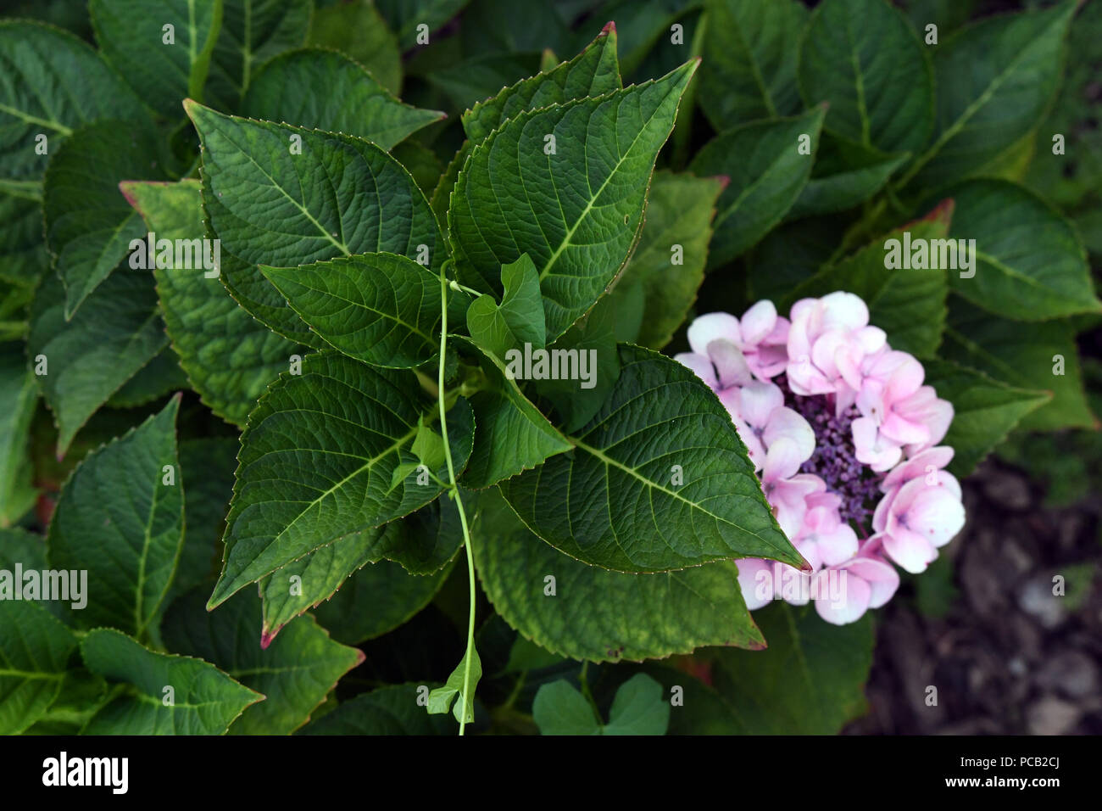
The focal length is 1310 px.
the pink hydrangea flower @ (832, 450) or the green stem @ (456, 494) nearer to camera
Reply in plain English.
Answer:
Measured from the camera, the closer of the pink hydrangea flower @ (832, 450) and the green stem @ (456, 494) is the green stem.
Q: distance between the pink hydrangea flower @ (832, 450) and the green stem @ (456, 494)? Reply in plain English.
Answer:
The Euclidean distance from the pink hydrangea flower @ (832, 450) to the green stem @ (456, 494) measures 18.8 centimeters.
